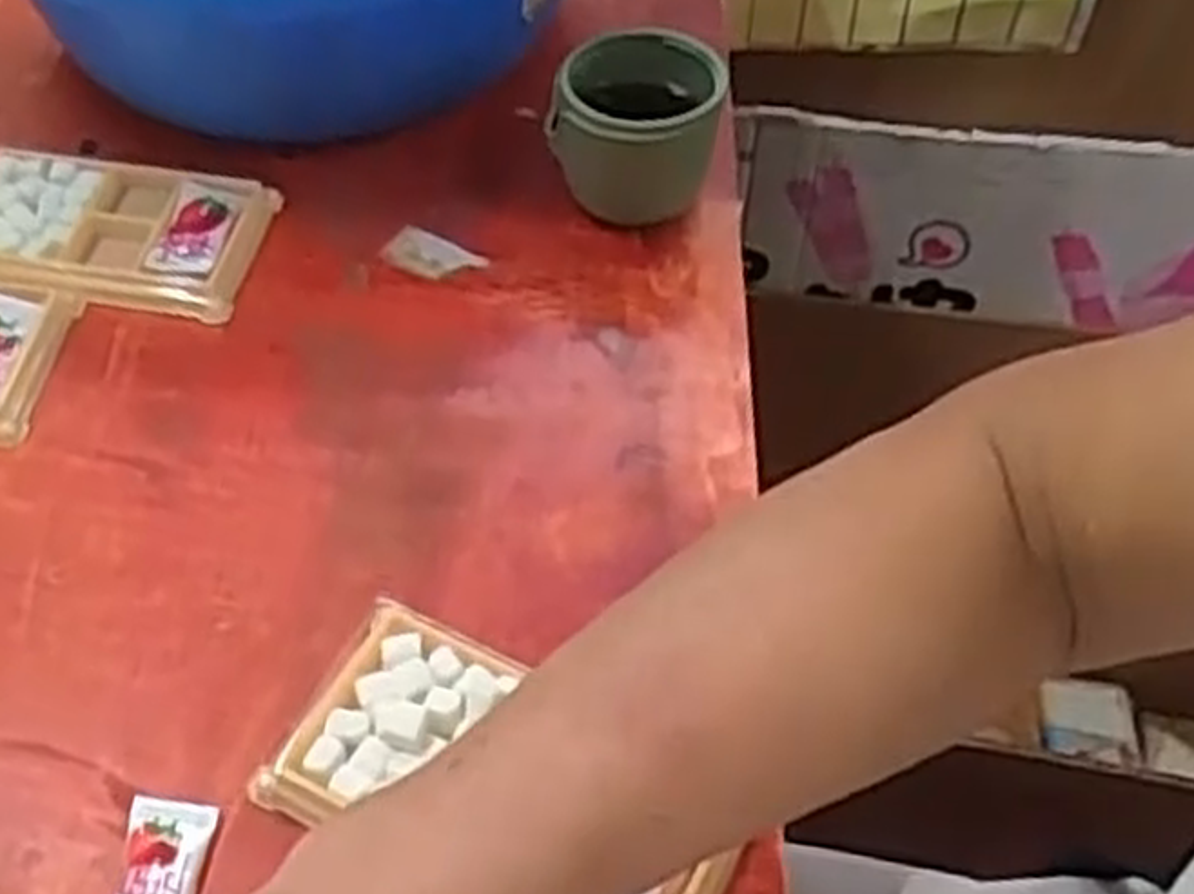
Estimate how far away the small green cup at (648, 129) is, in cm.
59.8
